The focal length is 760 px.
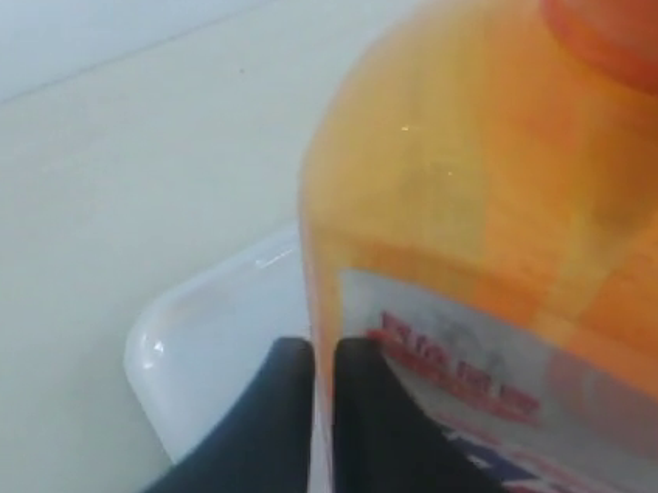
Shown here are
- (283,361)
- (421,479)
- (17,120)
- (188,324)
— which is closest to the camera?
(421,479)

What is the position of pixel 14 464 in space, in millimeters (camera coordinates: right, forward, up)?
(-122, 303, -84)

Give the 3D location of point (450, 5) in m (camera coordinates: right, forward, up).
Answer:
(0.076, 0.473, 0.151)

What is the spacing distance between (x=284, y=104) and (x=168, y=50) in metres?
0.09

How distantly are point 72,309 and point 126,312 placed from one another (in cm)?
2.5

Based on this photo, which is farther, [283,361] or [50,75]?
[50,75]

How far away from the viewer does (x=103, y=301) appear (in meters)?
0.35

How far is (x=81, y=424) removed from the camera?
31.3 centimetres

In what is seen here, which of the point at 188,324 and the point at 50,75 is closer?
the point at 188,324

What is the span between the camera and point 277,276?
35.6 cm

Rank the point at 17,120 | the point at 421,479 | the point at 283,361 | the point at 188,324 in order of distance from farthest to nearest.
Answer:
the point at 17,120
the point at 188,324
the point at 283,361
the point at 421,479

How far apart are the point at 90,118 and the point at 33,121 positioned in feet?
0.10

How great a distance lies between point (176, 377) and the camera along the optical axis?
323 millimetres

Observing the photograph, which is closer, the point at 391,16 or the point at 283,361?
the point at 283,361

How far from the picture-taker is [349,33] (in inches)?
18.61

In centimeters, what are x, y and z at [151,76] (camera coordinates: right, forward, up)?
(-10.6, 45.2, 10.1)

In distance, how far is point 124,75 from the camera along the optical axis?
0.45 m

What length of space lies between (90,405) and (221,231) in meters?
0.10

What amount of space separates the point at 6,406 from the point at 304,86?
23.3cm

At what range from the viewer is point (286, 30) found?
47.8cm

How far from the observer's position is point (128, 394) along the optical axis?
0.32 metres

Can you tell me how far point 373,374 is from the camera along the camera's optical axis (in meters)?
0.11
